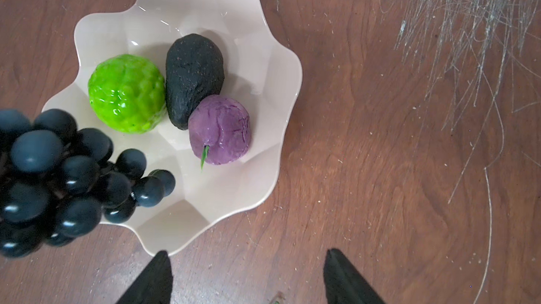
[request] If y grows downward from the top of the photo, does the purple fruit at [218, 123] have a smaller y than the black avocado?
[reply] no
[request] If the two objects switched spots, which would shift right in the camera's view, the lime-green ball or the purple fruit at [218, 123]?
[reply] the lime-green ball
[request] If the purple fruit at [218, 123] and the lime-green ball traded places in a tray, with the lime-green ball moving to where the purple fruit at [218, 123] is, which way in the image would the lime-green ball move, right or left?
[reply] right
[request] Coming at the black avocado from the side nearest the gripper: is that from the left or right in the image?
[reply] right
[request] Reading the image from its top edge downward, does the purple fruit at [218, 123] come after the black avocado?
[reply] yes
